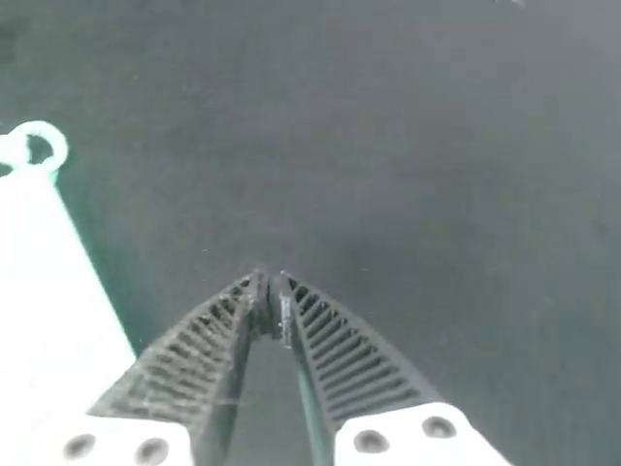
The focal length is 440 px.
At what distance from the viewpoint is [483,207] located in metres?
0.25

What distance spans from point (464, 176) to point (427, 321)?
8.8 cm

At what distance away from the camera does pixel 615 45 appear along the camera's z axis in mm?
311

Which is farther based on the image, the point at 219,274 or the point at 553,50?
the point at 553,50

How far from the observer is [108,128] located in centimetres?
21.4

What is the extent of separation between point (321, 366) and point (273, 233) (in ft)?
0.43

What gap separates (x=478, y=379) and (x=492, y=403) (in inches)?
0.54

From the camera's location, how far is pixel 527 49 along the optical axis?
291 mm

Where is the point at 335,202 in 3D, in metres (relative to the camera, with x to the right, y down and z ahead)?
(0.016, -0.013, 0.233)

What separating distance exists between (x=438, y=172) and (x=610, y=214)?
118 mm

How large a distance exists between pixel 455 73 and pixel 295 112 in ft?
0.35

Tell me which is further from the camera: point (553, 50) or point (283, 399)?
point (553, 50)

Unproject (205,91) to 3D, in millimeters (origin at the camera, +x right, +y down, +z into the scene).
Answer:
(-52, -70, 231)

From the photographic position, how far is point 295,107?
24.1 centimetres

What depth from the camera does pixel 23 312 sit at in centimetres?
18.6

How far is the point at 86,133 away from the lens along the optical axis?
21.1 cm

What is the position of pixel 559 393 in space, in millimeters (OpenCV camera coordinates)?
(137, 90, 238)

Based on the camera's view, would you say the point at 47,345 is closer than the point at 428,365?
Yes

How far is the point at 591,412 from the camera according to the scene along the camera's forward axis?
0.787ft

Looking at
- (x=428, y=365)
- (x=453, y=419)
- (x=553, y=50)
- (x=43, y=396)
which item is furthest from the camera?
(x=553, y=50)

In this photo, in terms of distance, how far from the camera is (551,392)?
23.7 cm

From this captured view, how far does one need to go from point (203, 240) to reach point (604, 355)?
0.23 meters

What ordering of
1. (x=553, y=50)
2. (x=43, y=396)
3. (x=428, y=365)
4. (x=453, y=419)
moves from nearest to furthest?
(x=453, y=419), (x=43, y=396), (x=428, y=365), (x=553, y=50)
